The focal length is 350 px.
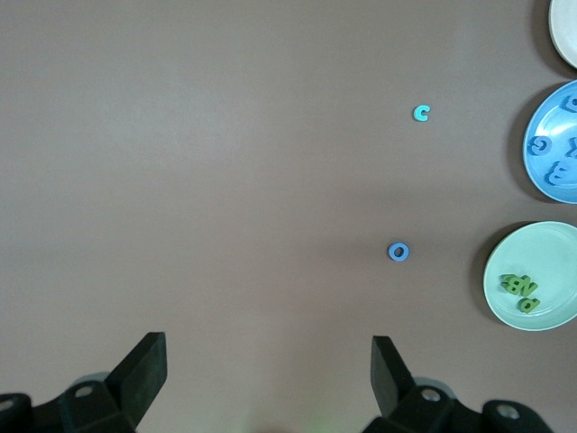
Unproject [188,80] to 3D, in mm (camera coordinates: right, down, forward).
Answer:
(-166, -226, 563)

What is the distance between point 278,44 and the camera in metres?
0.551

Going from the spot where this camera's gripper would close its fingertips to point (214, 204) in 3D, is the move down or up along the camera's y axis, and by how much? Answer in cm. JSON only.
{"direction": "up", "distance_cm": 9.0}

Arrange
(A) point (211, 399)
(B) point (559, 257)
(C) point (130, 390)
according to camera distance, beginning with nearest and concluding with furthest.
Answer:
(C) point (130, 390), (B) point (559, 257), (A) point (211, 399)

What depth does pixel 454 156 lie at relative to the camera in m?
0.583

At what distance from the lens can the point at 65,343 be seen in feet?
2.143

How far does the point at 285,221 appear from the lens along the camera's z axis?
606mm

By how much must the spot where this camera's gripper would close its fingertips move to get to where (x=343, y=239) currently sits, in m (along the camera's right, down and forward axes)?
(0.102, -0.029, 0.447)

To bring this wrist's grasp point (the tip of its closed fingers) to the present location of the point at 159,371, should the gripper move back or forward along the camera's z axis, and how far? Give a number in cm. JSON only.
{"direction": "back", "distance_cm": 2.0}

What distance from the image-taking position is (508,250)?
0.603m

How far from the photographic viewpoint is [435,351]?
651 mm

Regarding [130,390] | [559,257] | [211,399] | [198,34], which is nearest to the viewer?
[130,390]

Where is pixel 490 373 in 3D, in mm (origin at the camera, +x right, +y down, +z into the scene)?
(380, 292, 660)

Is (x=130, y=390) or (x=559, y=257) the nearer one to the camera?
(x=130, y=390)

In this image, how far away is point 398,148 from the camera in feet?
1.906

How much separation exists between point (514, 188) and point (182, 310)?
623mm

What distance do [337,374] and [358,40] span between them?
0.590 metres

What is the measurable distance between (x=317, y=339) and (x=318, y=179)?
29.7 cm

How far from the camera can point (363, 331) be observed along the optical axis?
64.5 centimetres

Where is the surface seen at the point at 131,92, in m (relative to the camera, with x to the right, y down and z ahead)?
(-0.261, -0.209, 0.566)

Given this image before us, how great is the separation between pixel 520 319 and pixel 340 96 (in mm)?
510

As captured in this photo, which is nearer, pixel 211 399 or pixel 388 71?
pixel 388 71

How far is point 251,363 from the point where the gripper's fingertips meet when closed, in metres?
0.540

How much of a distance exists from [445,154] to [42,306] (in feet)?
2.519

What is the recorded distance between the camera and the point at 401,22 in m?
0.544

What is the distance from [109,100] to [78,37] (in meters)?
0.104

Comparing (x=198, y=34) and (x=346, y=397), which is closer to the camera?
(x=198, y=34)
